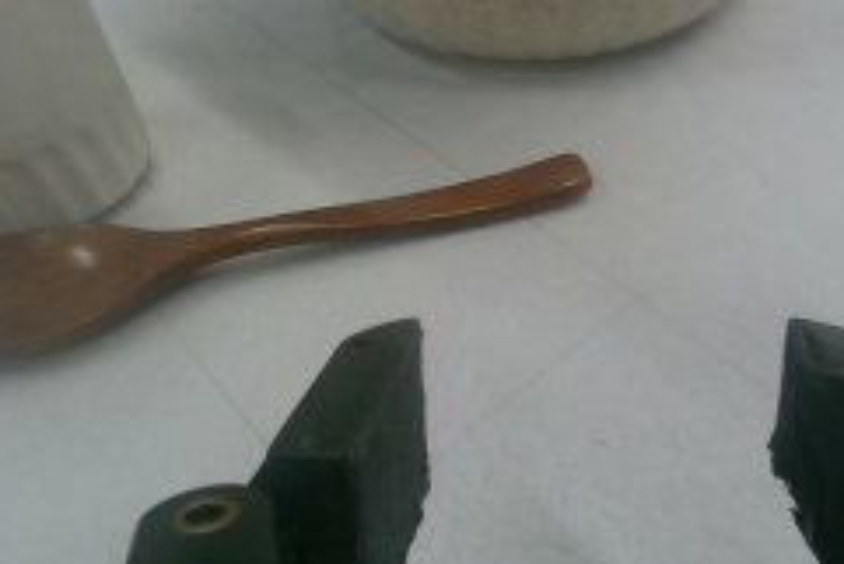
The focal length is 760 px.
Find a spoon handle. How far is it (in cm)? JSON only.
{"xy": [548, 183], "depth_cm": 21.6}
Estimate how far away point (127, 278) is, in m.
0.193
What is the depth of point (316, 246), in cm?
21.1
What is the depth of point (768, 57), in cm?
26.2
